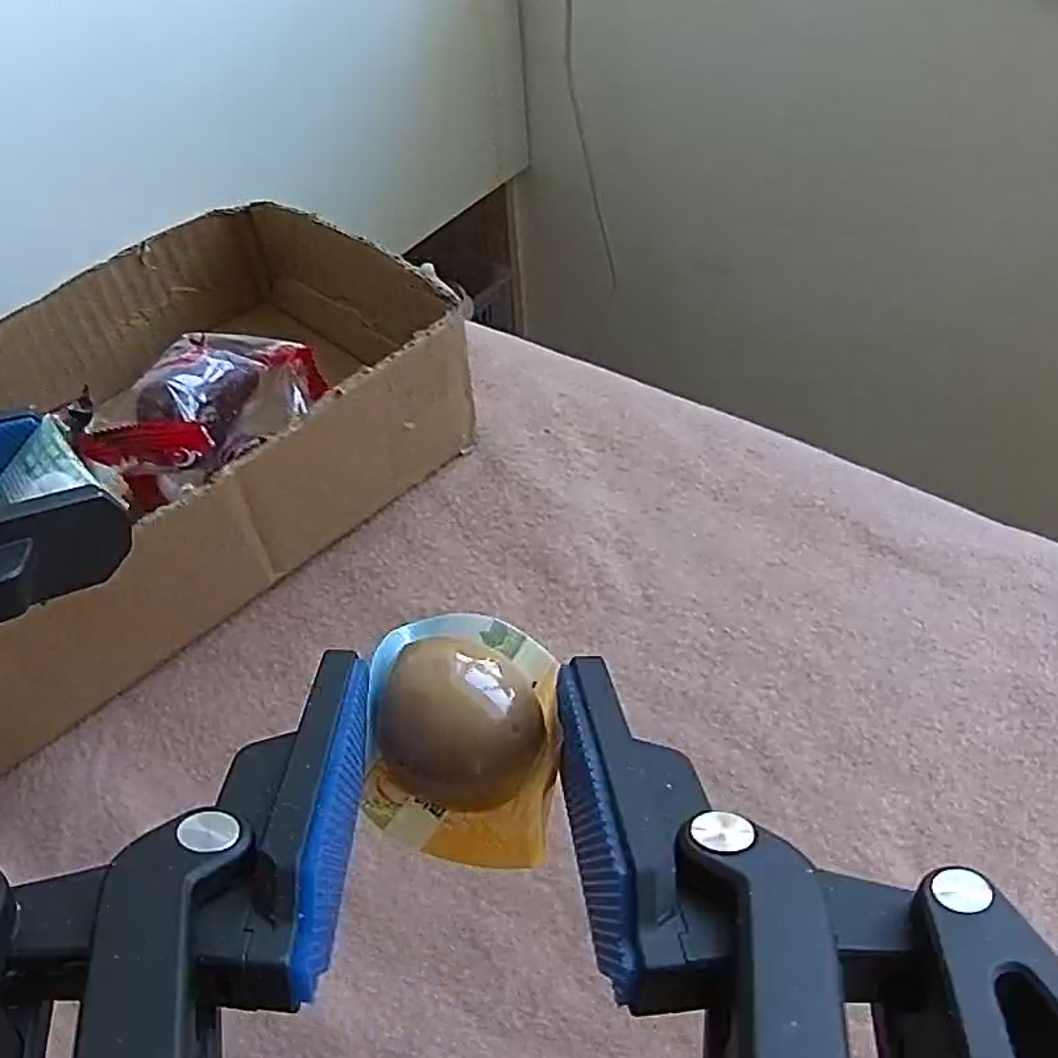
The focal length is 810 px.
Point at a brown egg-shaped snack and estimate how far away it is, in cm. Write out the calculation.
Pixel: (459, 720)
Edge pixels: (382, 687), (532, 762)
Size in the image = sqrt((532 - 382)^2 + (762 - 687)^2) = 168 px
Actual size: about 2.5 cm
Depth = focal length * actual size / size in the image = 810 * 2.5 / 168 = 12.1 cm
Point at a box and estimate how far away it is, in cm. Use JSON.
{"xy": [20, 684], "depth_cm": 21.4}
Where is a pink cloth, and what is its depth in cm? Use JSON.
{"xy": [642, 523], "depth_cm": 28.3}
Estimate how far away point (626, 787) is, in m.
0.086
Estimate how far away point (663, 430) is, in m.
0.315
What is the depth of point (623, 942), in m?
0.068
